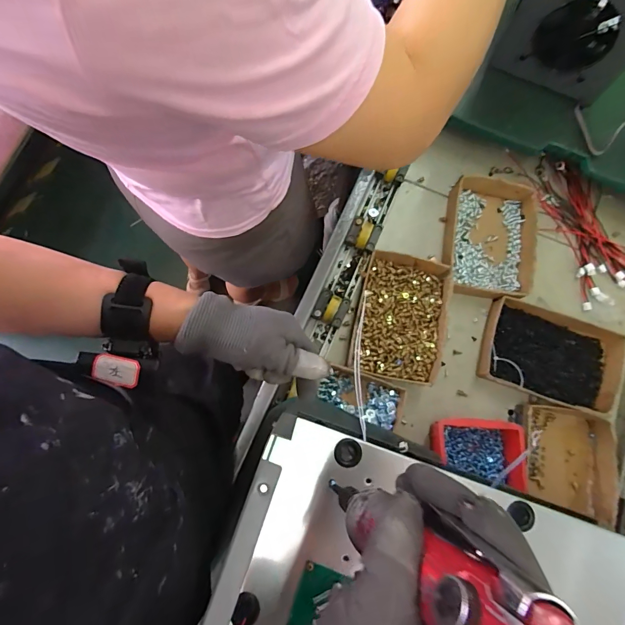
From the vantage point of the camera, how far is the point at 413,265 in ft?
2.125

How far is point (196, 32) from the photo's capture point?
6.81 inches

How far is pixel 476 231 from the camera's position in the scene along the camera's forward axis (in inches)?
27.26

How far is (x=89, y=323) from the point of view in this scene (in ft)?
0.956

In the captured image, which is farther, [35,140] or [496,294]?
[35,140]

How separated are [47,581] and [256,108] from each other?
245 millimetres

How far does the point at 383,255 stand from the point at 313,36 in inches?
18.48

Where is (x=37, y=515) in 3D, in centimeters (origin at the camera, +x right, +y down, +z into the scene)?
(-10.9, 8.1, 14.2)

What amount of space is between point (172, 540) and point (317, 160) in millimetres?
957

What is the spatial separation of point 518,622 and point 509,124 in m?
0.763

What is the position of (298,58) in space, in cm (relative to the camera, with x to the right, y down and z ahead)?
(-0.8, -14.1, 19.9)

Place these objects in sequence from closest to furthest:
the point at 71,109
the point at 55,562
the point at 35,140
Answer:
the point at 55,562, the point at 71,109, the point at 35,140

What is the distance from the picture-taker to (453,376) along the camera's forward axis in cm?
64.4

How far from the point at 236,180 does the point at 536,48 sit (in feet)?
1.999

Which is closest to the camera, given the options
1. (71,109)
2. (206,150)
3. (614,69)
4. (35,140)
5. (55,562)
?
(55,562)

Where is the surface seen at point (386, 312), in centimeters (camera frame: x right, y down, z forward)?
(13.0, 0.0, 62.7)

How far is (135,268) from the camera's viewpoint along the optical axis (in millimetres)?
302

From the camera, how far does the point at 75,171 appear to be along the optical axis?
57.38 inches

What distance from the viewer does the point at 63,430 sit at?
175 millimetres

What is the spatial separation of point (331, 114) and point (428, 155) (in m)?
0.570

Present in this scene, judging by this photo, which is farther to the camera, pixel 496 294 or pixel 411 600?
pixel 496 294

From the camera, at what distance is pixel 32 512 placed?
141mm
